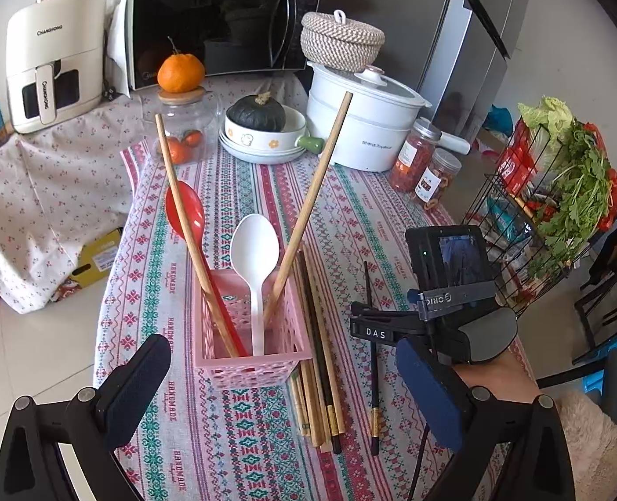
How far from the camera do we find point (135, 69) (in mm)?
344

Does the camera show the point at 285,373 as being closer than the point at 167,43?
Yes

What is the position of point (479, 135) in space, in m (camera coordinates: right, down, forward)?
(1.713, -1.136, 2.098)

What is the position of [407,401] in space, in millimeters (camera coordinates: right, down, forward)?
(115, 167, 254)

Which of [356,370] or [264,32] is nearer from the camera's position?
[356,370]

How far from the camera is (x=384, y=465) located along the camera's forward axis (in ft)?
0.662

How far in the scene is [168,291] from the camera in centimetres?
27.9

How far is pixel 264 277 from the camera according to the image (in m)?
0.204

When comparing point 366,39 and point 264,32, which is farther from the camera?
point 264,32

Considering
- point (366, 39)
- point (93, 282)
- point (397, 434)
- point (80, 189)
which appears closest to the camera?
point (397, 434)

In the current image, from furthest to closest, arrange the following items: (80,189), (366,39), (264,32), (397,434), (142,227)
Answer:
(264,32), (80,189), (366,39), (142,227), (397,434)

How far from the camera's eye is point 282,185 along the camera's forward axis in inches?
17.74

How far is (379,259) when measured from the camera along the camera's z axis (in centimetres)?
39.1

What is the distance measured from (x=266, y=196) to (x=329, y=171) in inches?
6.09

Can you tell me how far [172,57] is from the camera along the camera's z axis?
315 millimetres

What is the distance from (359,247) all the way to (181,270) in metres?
0.251

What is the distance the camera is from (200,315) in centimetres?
17.2

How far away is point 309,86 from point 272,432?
834 mm

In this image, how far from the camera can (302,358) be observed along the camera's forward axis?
6.71 inches

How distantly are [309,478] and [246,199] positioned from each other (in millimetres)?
379

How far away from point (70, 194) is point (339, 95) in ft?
2.000

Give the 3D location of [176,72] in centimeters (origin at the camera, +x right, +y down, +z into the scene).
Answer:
(-20.3, -29.0, 32.5)

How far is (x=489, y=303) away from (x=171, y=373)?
1.018 feet
